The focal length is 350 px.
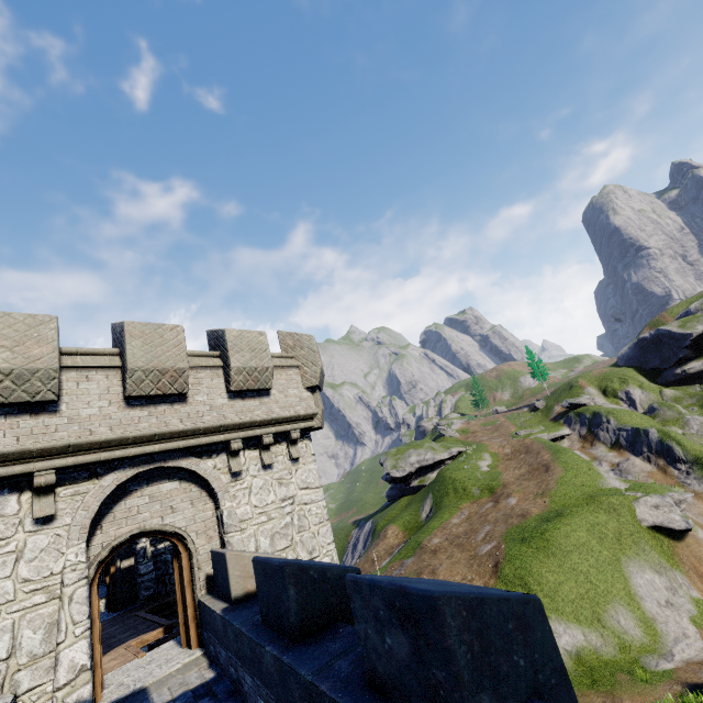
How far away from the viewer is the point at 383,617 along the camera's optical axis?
3.17 meters

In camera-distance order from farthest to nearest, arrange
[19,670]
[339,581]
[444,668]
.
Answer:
1. [19,670]
2. [339,581]
3. [444,668]

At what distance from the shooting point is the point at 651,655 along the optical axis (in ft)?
65.9

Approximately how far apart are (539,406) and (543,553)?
44112 mm

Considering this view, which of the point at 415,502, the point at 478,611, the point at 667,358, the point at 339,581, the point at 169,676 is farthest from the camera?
the point at 667,358

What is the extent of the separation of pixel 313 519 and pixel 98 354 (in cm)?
742

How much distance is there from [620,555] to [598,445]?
2453 centimetres

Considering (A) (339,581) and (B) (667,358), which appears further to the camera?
(B) (667,358)

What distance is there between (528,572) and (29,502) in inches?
1135

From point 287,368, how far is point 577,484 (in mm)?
34712

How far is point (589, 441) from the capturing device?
155 feet

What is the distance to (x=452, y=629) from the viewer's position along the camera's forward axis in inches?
104

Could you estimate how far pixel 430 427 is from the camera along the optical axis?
78.8m

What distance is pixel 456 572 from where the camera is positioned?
2797cm

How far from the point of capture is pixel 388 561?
118ft

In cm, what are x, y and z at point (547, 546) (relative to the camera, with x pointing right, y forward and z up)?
(1435, 2573, -1427)

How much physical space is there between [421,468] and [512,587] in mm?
29448

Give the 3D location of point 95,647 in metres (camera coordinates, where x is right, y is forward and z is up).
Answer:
(-5.14, 7.04, -5.93)

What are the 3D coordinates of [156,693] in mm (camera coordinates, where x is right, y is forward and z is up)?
(-3651, 6582, -6407)

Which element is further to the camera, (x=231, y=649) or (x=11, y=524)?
(x=11, y=524)

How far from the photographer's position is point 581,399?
54.2 m

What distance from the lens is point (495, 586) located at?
25.2 metres

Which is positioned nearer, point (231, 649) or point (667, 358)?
point (231, 649)
